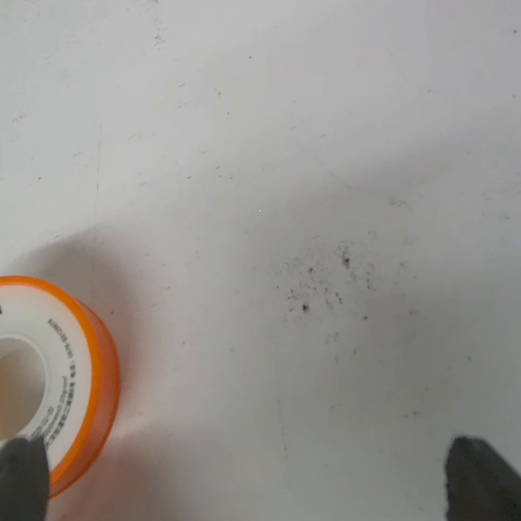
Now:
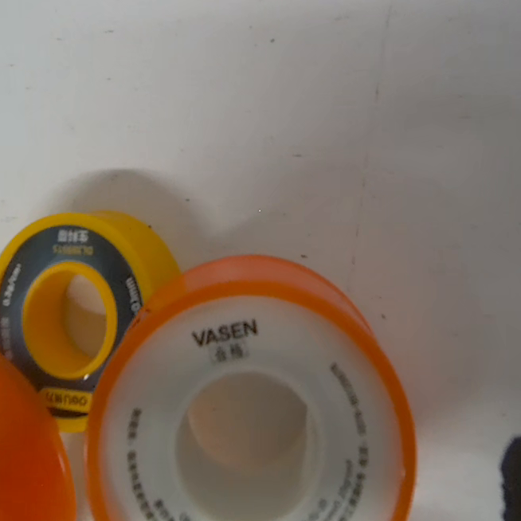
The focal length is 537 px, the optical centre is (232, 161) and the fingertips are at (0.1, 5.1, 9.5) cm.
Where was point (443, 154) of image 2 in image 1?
[134, 207]
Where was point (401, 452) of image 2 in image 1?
[93, 360]
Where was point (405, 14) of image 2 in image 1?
[108, 142]
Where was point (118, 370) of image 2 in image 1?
out of view
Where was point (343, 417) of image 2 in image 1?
[58, 350]
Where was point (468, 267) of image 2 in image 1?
[153, 263]
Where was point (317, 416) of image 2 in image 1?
[43, 355]
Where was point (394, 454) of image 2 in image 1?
[89, 362]
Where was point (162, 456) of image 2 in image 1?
out of view
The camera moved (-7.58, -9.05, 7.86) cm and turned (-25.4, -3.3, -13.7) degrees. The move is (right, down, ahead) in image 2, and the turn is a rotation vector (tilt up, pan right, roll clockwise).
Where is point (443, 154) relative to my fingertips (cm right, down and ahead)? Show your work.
In image 1: (134, 207)
Lens distortion: small
Without the rotation = (134, 207) rotated by (25.4, 3.3, 13.7) degrees = (181, -60)
Parallax in x = 181 - 443 = -262 px
Pixels from centre = 181 - 232 = -51 px
Depth = (focal length * move right - pixels from centre * move ahead) / parallax = (537 * (-7.58) - (-51) * 7.86) / (-262) = (-4070.46 - (-400.86)) / (-262) = -3669.6 / (-262) = 14.0 cm
Right of the camera = (x - centre x) * depth / focal length = (443 - 232) * 14.0 / 537 = 5.5 cm
Down from the camera = (y - centre y) * depth / focal length = (154 - 161) * 14.0 / 537 = -0.2 cm
From the fingertips = (right, down, depth) - fingertips = (5.5, -0.2, 14.0) - (0.1, 5.1, 9.5) = (5.4, -5.3, 4.5) cm
Between the fingers? no
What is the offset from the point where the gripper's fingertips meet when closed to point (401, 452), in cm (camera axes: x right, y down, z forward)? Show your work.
In image 1: (93, 360)
Lens distortion: small
Without the rotation = (93, 360) rotated by (25.4, 3.3, 13.7) degrees = (119, 82)
Parallax in y = 82 - 452 = -370 px
Pixels from centre = 82 - 161 = -79 px
Depth = (focal length * move down - pixels from centre * move ahead) / parallax = (537 * (-9.05) - (-79) * 7.86) / (-370) = (-4859.85 - (-620.94)) / (-370) = -4238.91 / (-370) = 11.5 cm
Right of the camera ≈ 3.6 cm
Down from the camera ≈ 5.8 cm
From the fingertips = (right, down, depth) - fingertips = (3.6, 5.8, 11.5) - (0.1, 5.1, 9.5) = (3.5, 0.7, 2.0) cm
Between the fingers? maybe
